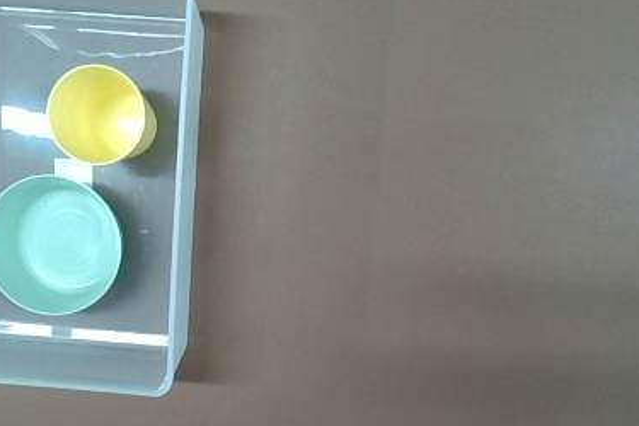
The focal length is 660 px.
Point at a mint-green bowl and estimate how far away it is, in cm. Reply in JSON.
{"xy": [53, 239], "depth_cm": 60.3}
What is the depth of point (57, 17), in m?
0.581
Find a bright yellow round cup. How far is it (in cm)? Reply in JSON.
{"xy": [101, 118], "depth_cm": 58.3}
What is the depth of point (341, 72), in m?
0.584
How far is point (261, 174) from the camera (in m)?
0.595
